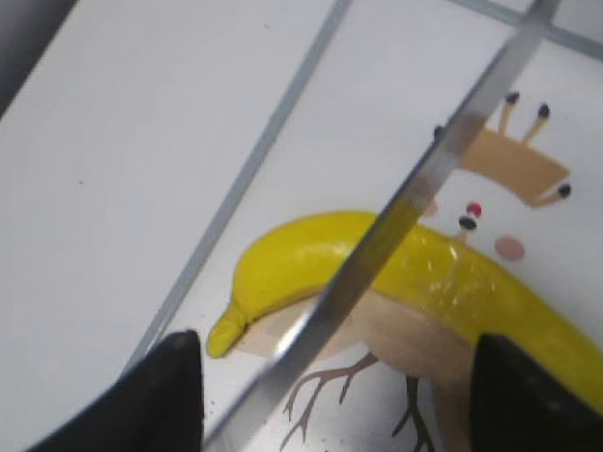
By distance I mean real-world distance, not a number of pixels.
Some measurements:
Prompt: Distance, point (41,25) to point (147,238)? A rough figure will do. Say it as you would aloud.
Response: sixteen centimetres

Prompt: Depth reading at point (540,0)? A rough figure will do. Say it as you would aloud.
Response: thirty centimetres

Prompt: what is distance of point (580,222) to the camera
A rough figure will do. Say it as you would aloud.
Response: twenty-eight centimetres

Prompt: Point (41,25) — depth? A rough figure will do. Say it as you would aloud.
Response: thirty-nine centimetres

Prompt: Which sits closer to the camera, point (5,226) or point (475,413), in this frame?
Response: point (475,413)

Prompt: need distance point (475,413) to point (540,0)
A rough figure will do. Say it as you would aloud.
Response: twenty-five centimetres

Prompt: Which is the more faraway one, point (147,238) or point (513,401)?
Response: point (147,238)

